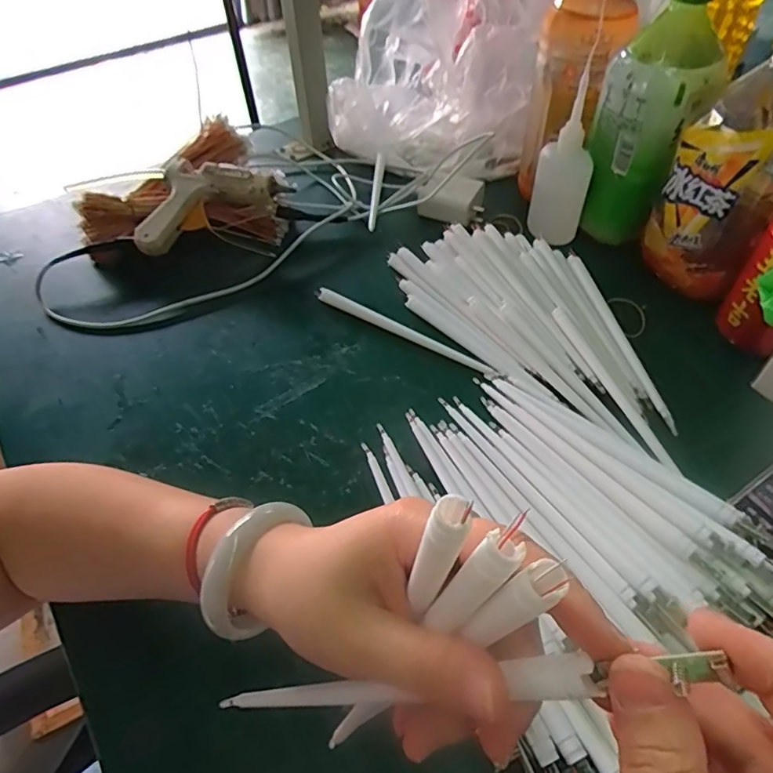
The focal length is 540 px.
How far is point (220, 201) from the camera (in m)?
0.52
